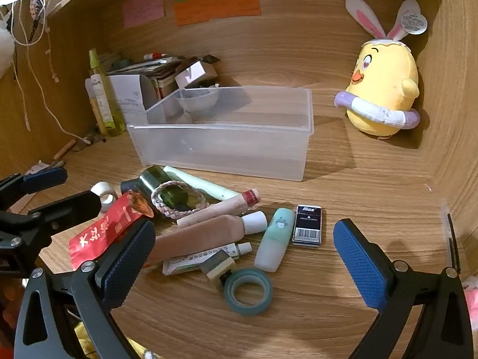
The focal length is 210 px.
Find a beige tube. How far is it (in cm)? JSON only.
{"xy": [239, 204], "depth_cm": 20.0}
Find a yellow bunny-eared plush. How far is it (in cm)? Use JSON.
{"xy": [385, 77], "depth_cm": 25.3}
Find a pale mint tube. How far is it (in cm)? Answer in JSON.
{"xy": [216, 191], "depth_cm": 24.2}
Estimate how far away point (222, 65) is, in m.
0.467
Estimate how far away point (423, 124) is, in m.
0.272
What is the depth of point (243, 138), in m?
0.247
